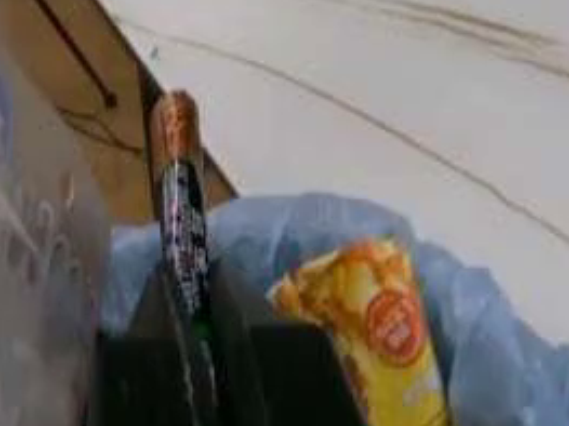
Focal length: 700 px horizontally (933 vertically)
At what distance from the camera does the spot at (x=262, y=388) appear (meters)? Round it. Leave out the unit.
0.10

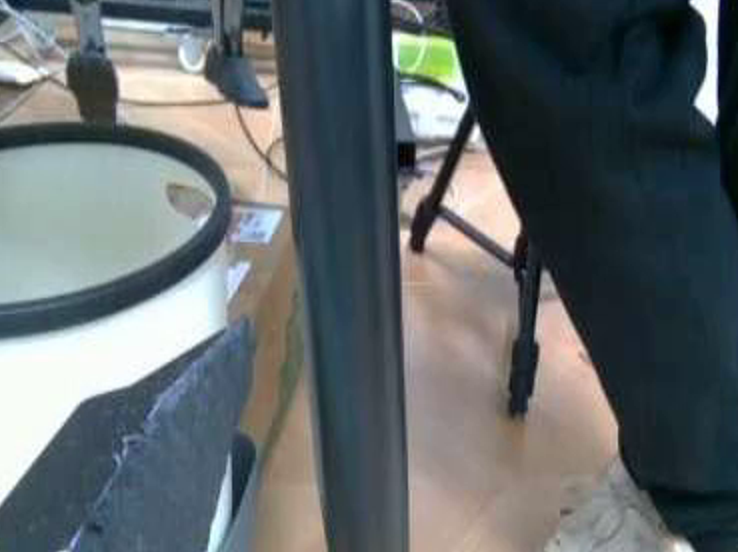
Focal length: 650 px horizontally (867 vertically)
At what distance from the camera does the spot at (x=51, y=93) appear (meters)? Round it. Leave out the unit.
1.68

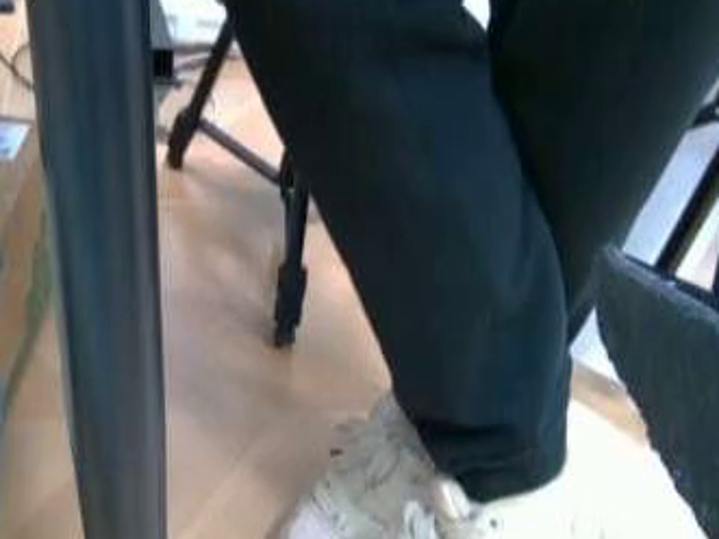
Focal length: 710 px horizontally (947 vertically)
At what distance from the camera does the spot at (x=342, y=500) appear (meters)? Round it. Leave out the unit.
0.71

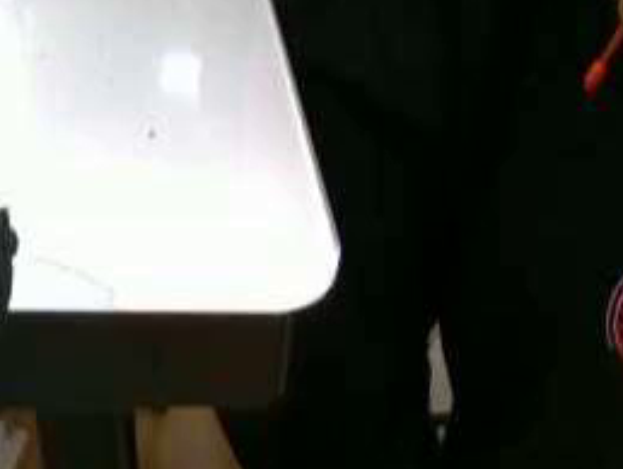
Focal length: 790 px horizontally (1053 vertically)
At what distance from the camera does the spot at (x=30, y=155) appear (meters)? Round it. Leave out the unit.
0.28

